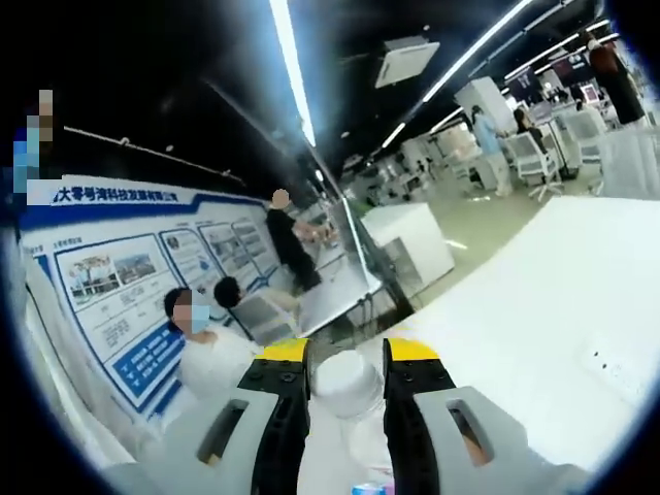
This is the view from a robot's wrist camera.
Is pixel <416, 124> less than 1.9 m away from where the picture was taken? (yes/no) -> no
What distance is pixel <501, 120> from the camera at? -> 3.42 m
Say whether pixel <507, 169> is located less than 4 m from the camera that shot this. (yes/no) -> yes
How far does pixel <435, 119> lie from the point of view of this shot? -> 4.36 m
